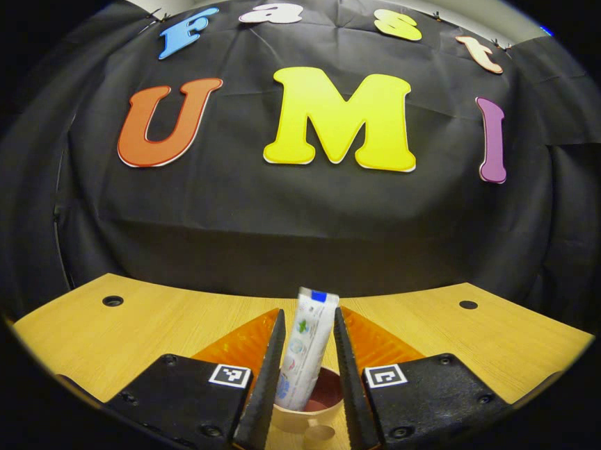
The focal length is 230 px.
Prompt: Quick one: depth of the toothpaste at (305, 344), in centimetres?
Response: About 10.9 cm from the camera.

Prompt: How far is pixel (344, 227) from where the picture was taken, in centimetres?
Response: Depth: 48.3 cm.

Prompt: how about pixel (357, 339), is it farther than 7 cm from the camera
Return a boolean.
Response: true

Prompt: Out of pixel (218, 219) and pixel (170, 325), which one is the farther away?
Response: Pixel (218, 219) is the farther one.

